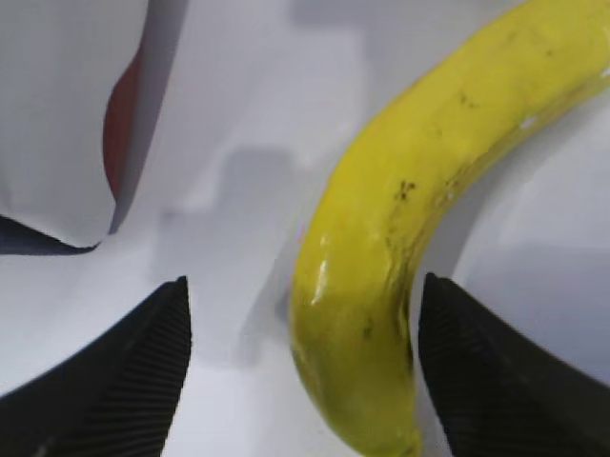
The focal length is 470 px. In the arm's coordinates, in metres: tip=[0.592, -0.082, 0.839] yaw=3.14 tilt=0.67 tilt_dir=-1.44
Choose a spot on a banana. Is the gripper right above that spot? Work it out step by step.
Banana: at (400, 248)
Spot straight below the gripper: (302, 308)
Offset right in the image ≈ 0.025 m
Offset up in the image ≈ 0.014 m
Image right, in the arm's axes = (cos(yaw), sin(yaw)) = (cos(3.14), sin(3.14)) = (-1.000, 0.002)
Image up, in the arm's axes = (-sin(yaw), cos(yaw)) = (-0.002, -1.000)
Move = offset right · image right + offset up · image up = 0.025 · (-1.000, 0.002) + 0.014 · (-0.002, -1.000) = (-0.025, -0.014) m
Target = tip + move = (0.592, -0.082) + (-0.025, -0.014) = (0.567, -0.096) m
Length of the move = √((-0.025)² + (-0.014)²) = 0.029 m
Lined up (within 0.02 m)? 0.029 ≥ 0.02, so no
